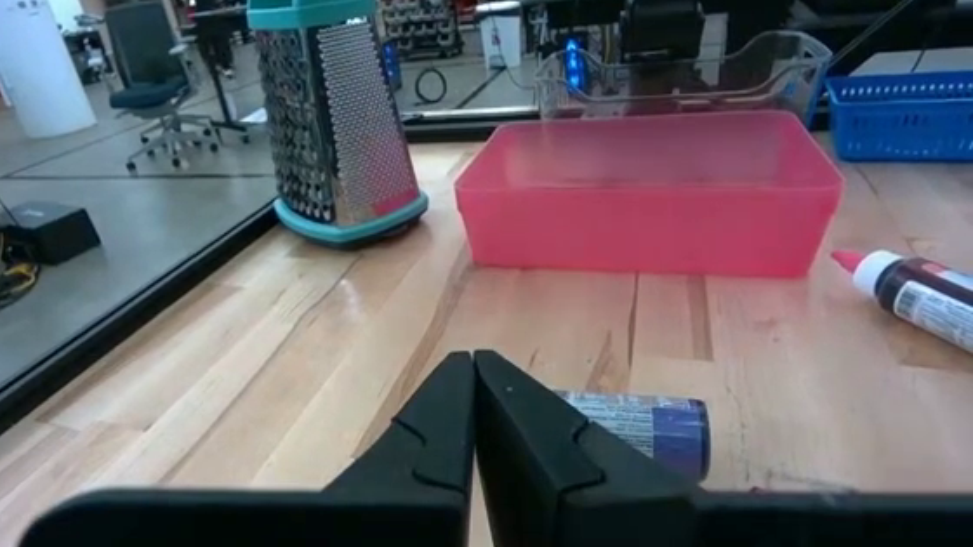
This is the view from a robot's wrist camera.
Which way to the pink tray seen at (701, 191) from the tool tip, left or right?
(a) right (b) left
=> a
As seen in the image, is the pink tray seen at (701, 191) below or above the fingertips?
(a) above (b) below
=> a
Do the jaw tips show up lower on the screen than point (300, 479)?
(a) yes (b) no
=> b
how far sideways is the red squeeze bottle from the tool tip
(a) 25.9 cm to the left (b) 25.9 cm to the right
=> b
